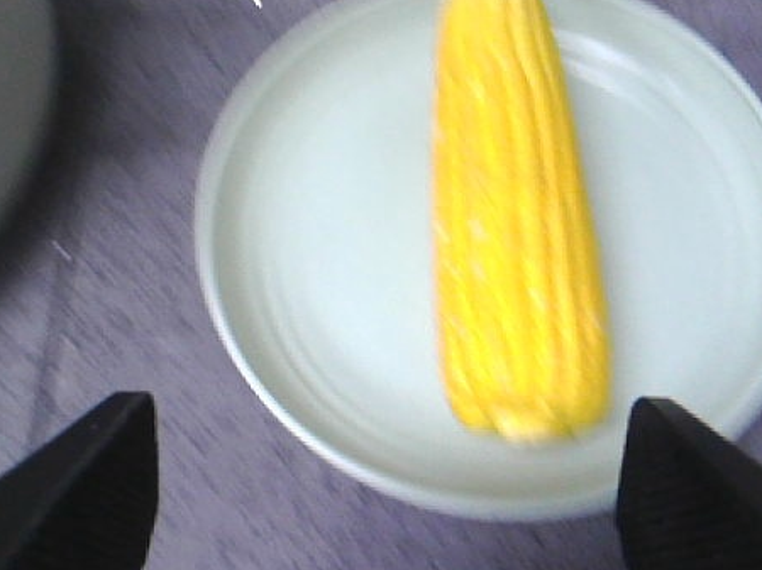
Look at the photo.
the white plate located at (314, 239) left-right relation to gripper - Left
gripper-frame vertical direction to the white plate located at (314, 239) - Down
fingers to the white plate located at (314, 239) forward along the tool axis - 0.174 meters
